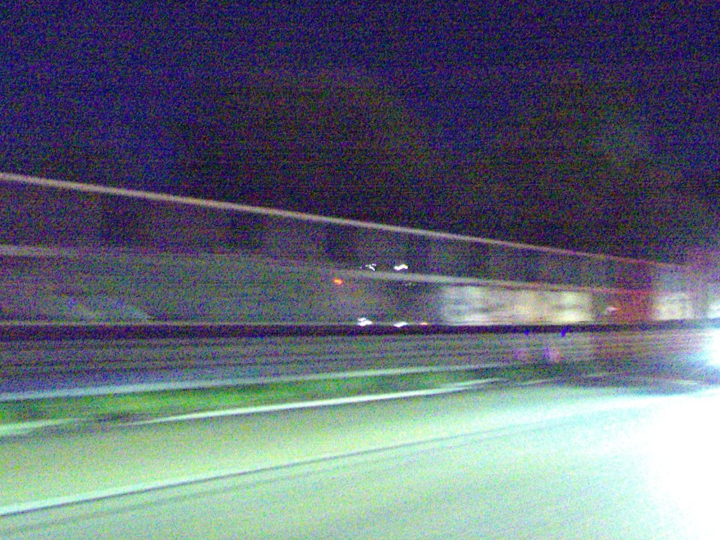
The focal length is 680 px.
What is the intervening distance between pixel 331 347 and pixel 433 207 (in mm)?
11924

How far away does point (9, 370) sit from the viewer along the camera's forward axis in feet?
28.0

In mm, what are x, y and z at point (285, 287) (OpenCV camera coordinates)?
(-1522, 350, 13898)

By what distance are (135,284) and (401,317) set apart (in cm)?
686

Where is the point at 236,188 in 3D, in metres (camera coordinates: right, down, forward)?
(-3.44, -2.18, 19.11)

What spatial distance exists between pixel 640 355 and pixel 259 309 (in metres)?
12.0

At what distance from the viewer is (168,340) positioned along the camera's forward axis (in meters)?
10.2

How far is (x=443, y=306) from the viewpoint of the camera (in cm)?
1740

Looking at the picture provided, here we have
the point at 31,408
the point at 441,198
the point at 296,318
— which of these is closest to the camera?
the point at 31,408

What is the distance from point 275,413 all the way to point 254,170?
10.0 metres

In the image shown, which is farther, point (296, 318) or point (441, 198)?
point (441, 198)

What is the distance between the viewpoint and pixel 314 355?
39.5ft

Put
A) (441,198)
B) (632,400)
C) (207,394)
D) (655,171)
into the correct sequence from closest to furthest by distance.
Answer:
(207,394), (632,400), (441,198), (655,171)

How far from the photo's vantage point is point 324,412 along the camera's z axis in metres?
10.4

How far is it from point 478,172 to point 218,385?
15.5m

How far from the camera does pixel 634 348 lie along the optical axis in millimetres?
20503

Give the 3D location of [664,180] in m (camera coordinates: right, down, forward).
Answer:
(13.51, -3.78, 31.59)

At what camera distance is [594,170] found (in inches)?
1049

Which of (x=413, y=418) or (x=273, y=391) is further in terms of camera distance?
(x=273, y=391)

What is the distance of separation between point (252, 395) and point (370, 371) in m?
2.67

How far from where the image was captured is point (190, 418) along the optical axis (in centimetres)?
963

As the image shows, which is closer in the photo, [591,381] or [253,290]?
[253,290]

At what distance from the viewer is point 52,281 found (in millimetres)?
10624
